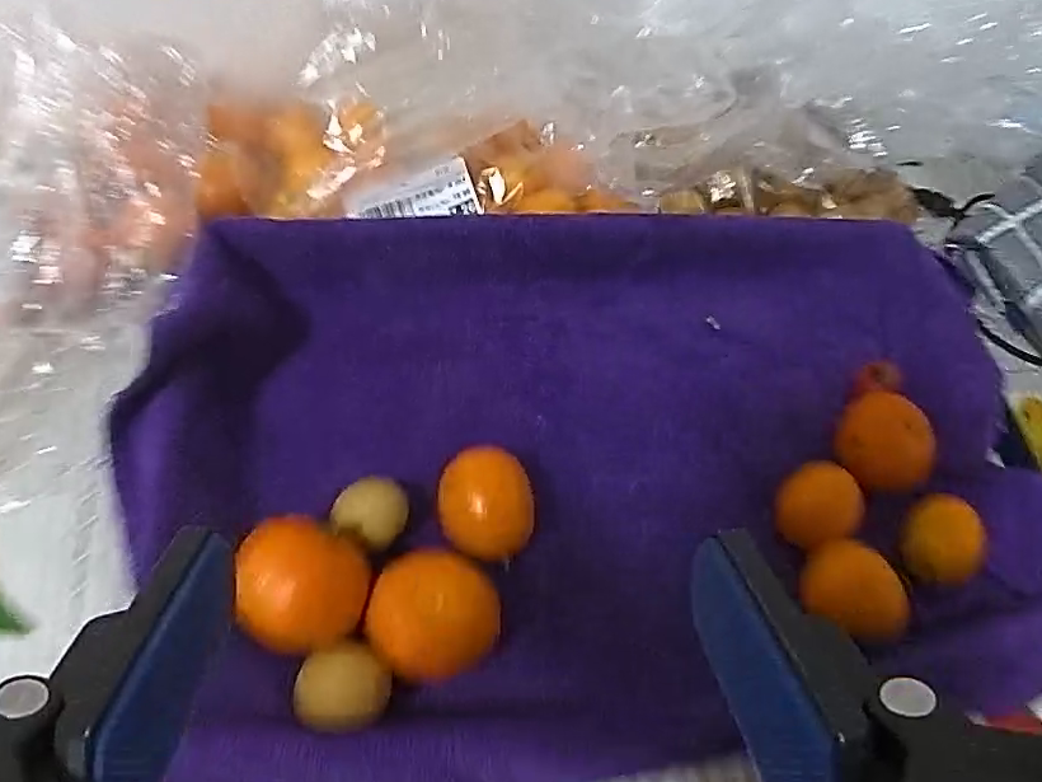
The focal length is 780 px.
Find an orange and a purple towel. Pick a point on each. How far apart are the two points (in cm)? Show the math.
Orange: at (430, 622), depth ≈ 21.5 cm
Purple towel: at (656, 364), depth ≈ 31.8 cm
Offset in the image plane ≈ 11.4 cm
Depth offset = 31.8 - 21.5 = 10.3 cm
Straight-line distance = sqrt(offset in the image plane^2 + depth offset^2) = sqrt(11.4^2 + 10.3^2) = 15.4 cm
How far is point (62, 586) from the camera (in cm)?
24.2
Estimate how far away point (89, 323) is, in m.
0.292
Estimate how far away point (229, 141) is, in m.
0.323
